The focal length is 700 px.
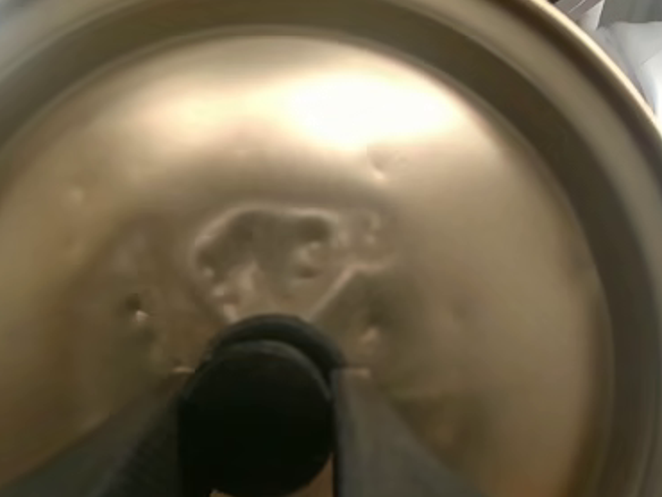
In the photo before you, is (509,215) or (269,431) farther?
(509,215)

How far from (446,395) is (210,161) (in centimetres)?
7.0

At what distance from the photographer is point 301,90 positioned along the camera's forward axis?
0.148 m

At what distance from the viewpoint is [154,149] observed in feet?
0.488

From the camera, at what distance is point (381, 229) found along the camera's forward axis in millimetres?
147

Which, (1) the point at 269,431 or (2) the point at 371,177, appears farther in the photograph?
(2) the point at 371,177

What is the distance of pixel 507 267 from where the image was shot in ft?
0.481

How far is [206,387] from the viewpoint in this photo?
12.1cm

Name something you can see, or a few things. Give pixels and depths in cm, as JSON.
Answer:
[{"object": "golden lid", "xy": [303, 131], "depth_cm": 14.8}]

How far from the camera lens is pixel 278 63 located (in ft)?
0.485

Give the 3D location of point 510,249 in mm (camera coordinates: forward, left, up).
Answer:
(147, -38, 0)

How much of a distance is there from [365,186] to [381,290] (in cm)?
2.2

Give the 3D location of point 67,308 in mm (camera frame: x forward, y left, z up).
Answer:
(149, 56, -13)

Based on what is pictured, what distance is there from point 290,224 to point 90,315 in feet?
0.154

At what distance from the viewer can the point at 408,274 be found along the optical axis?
147 millimetres

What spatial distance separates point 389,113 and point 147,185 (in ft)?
0.176

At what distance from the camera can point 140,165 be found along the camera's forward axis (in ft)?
0.488
